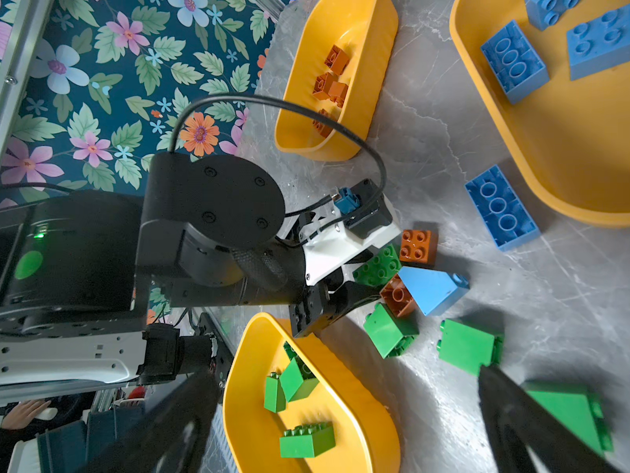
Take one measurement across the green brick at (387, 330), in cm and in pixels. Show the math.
Actual span ≈ 5.1 cm
Edge pixels: (369, 315), (407, 347)
Apparent span = √((407 − 369)² + (347 − 315)²) = 50 px
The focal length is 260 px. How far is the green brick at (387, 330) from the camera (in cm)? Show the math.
Distance = focal length × actual span / apparent span = 260 × 5.1 / 50 = 26.5 cm
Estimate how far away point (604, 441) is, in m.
0.15
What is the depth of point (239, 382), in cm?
38.1
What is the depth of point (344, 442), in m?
0.30
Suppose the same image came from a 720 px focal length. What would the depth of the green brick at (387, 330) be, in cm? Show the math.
Distance = focal length × actual span / apparent span = 720 × 5.1 / 50 = 73.4 cm
